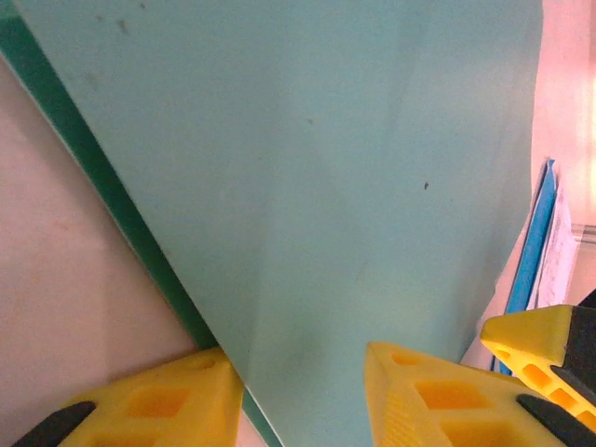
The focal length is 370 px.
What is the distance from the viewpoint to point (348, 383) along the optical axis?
0.451 feet

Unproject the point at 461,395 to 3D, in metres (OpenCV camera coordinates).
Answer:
(0.032, 0.033, 0.070)

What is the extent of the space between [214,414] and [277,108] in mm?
71

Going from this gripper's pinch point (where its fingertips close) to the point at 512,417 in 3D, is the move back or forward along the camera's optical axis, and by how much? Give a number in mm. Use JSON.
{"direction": "back", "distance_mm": 36}

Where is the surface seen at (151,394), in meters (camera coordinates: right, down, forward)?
(-0.028, 0.033, 0.070)

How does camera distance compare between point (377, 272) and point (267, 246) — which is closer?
point (267, 246)

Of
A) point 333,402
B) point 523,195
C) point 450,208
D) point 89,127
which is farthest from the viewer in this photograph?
point 523,195

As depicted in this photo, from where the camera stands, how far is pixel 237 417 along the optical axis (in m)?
0.085

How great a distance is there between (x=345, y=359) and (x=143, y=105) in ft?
0.354

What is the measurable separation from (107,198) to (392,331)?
130 mm

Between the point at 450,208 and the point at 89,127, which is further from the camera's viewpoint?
the point at 450,208

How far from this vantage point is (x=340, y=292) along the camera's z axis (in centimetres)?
12.5

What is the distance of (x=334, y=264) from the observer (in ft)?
0.396

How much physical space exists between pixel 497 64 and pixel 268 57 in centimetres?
19.1

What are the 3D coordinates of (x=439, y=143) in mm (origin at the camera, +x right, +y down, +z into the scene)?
(66, -37, 171)

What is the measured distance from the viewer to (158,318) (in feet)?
0.257

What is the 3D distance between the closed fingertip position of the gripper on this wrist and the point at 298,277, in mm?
24

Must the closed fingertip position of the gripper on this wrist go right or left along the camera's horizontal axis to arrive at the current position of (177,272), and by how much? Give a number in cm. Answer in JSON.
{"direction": "left", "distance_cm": 2.7}

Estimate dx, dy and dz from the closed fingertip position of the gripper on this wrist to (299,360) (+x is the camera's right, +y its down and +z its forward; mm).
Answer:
(-1, 8, 19)

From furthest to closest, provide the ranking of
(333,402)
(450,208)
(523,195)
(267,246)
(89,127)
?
(523,195) > (450,208) > (333,402) > (267,246) > (89,127)

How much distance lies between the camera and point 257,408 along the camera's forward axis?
4.06 inches

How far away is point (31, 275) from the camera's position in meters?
0.060

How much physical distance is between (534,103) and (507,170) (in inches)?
3.40

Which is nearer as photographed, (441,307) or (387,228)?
(387,228)

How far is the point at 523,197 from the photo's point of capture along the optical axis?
1.040 ft

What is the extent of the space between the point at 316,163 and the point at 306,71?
2.5 cm

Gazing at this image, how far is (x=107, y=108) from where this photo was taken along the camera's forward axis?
6.5 centimetres
